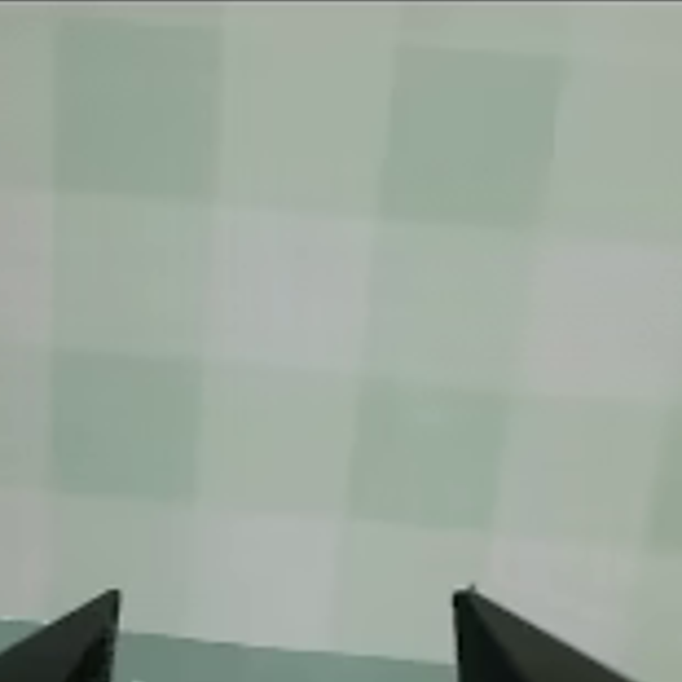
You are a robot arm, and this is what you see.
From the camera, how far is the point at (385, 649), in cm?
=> 27.9 cm
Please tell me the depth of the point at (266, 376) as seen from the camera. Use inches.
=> 10.3 in
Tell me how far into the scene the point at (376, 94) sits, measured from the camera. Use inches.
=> 9.8 in
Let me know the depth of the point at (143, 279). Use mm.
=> 256 mm
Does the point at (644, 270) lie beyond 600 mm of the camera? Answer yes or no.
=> No
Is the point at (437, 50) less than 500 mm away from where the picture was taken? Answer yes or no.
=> Yes
